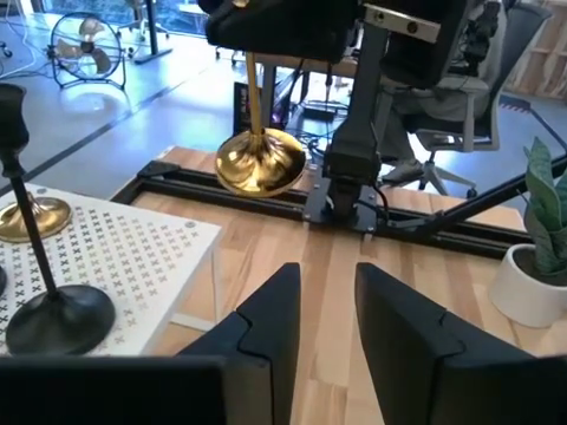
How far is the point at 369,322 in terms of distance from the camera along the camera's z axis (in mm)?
89

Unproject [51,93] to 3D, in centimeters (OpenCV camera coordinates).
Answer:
(-200.4, -102.5, 335.1)

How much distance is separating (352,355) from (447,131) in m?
1.962

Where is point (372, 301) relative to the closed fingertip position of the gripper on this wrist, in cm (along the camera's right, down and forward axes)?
(0.6, 0.0, -2.4)

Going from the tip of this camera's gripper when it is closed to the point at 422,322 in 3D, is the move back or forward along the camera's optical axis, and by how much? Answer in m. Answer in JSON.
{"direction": "back", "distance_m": 0.041}

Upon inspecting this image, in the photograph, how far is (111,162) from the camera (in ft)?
8.174

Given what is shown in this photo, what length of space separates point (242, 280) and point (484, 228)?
453 mm

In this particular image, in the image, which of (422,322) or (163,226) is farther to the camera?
(163,226)

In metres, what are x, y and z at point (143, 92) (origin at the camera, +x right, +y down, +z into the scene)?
(-1.280, -1.098, 3.545)

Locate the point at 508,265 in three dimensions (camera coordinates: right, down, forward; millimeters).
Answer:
(318, 74, 527)

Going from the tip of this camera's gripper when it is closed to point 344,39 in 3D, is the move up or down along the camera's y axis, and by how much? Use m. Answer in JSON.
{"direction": "up", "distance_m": 0.124}

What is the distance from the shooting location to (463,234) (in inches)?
26.56

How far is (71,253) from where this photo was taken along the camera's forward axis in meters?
0.353

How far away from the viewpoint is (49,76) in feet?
12.072

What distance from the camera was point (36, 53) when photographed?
389.9 cm

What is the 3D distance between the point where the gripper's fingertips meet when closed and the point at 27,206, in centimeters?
20.5

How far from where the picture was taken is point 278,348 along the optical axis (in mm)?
63

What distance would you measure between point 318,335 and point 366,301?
1.390 ft

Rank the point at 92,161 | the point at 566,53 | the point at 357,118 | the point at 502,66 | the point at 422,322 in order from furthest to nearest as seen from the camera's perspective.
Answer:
the point at 566,53, the point at 92,161, the point at 502,66, the point at 357,118, the point at 422,322

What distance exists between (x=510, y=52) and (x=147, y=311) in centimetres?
225.9

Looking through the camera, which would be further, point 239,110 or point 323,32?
point 239,110

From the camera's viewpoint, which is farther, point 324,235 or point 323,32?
point 324,235

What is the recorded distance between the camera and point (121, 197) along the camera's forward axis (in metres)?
0.690

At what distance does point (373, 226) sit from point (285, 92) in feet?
7.506

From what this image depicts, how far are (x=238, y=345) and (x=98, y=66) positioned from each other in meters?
4.147

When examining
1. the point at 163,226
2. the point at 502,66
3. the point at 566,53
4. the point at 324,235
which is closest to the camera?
the point at 163,226

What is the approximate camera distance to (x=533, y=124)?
3.888 m
